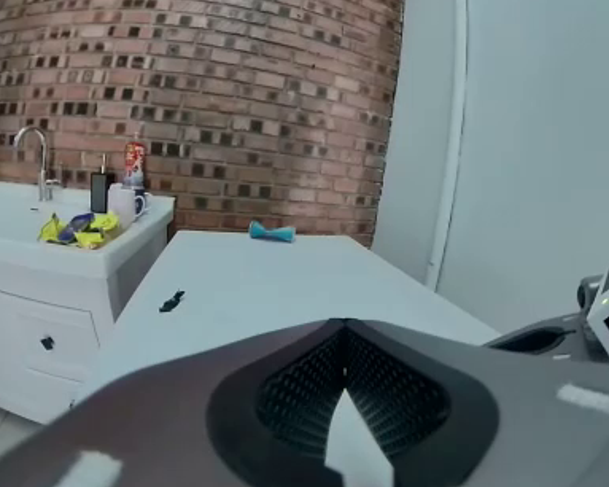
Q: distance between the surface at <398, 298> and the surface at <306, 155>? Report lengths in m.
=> 0.645 metres
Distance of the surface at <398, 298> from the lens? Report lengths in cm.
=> 47.6 centimetres
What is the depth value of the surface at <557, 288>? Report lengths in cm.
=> 35.8 centimetres
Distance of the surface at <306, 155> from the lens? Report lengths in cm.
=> 88.7 centimetres
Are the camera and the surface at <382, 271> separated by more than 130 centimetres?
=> No
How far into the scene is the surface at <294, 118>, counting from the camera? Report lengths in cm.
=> 82.9 centimetres
